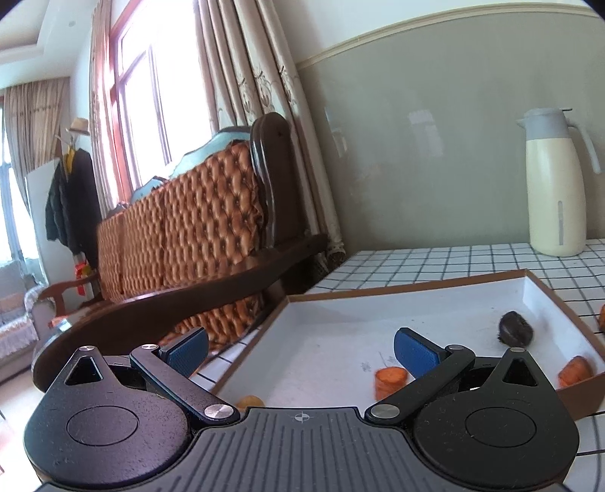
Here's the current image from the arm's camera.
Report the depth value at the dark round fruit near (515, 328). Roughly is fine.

Roughly 0.21 metres.

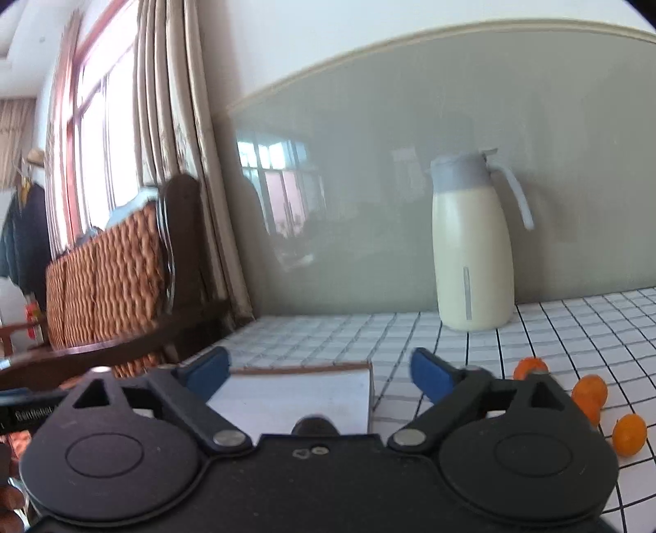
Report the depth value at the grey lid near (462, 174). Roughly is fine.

Roughly 0.39 metres.

